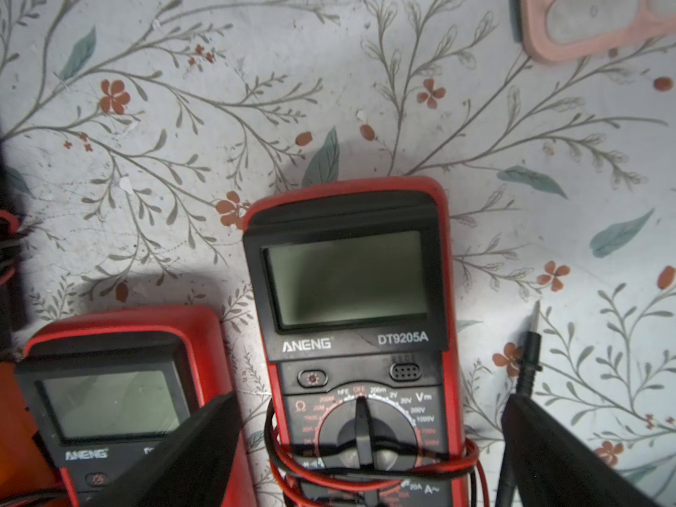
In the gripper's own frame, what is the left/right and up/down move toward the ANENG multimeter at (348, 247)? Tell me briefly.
Adjust 1.2 cm to the left and 3.6 cm up.

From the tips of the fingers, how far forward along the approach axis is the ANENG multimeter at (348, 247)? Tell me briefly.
Approx. 4.3 cm.

